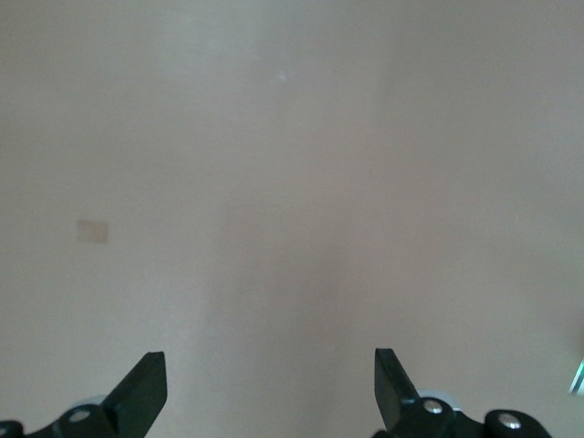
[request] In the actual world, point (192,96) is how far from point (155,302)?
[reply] Somewhere around 21.4 centimeters.
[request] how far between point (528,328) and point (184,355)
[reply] Approximately 42.9 centimeters.
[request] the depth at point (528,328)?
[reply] Somewhere near 45.3 centimeters.
